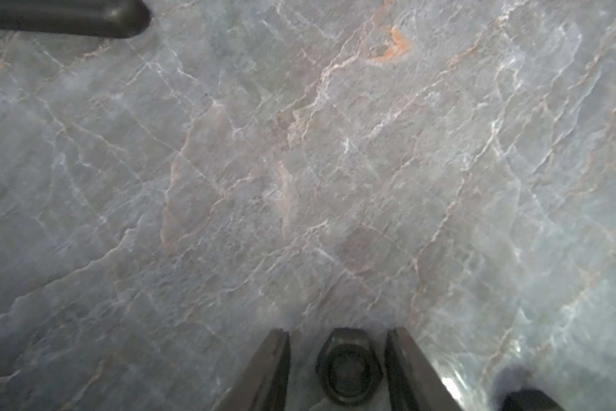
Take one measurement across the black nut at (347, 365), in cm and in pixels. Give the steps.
Actual size ≈ 2.2 cm
Opposite edges: (318, 377), (375, 355)
Size in the image = √((375 − 318)² + (377 − 355)²) = 61 px
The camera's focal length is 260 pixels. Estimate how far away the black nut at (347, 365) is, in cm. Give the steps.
Distance from the camera = focal length × actual size ÷ size in the image = 260 × 2.2 ÷ 61 = 9.4 cm
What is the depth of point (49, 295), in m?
0.103
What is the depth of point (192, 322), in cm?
10.1
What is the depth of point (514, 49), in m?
0.113
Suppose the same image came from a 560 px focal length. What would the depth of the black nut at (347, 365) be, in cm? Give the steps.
Distance from the camera = focal length × actual size ÷ size in the image = 560 × 2.2 ÷ 61 = 20.2 cm
